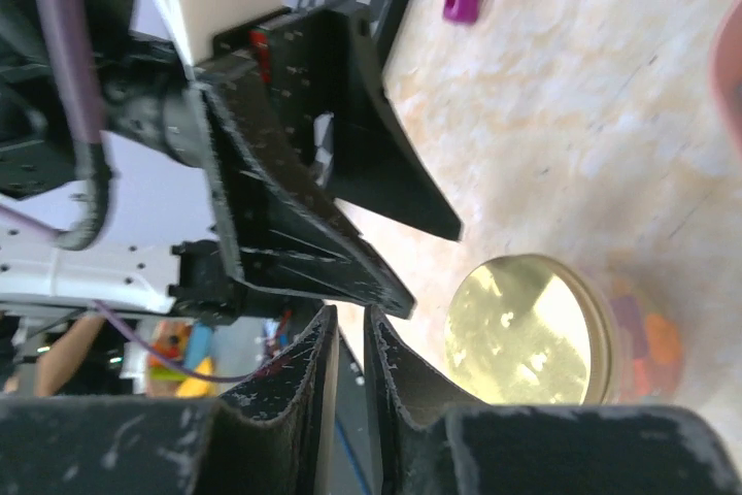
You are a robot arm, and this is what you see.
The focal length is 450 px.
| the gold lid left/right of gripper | Right. |
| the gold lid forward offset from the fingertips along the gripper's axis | 0.7 inches. |
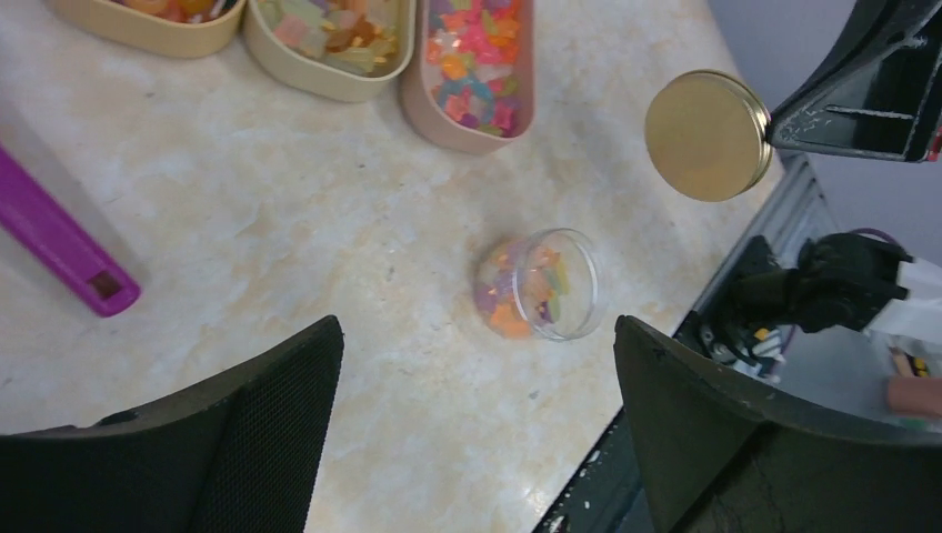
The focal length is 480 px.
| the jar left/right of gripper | Right. |
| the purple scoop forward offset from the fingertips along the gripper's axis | 2.9 inches. |
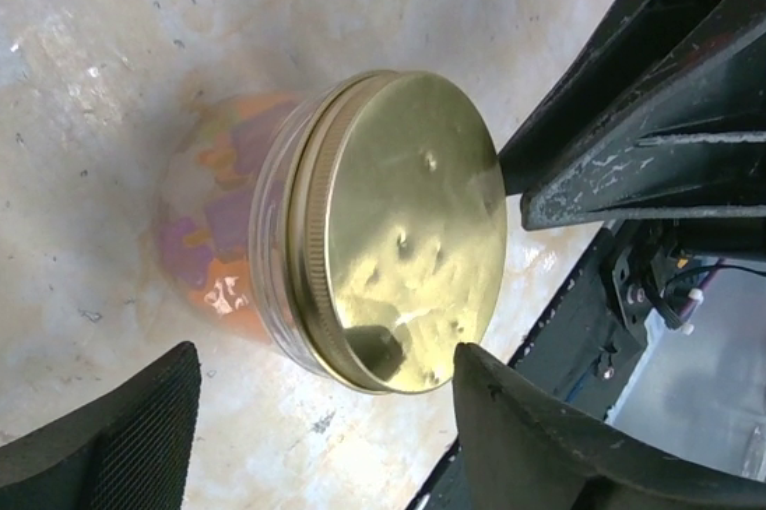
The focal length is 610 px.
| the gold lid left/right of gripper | Right. |
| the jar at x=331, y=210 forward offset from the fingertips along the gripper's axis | 0.6 inches. |
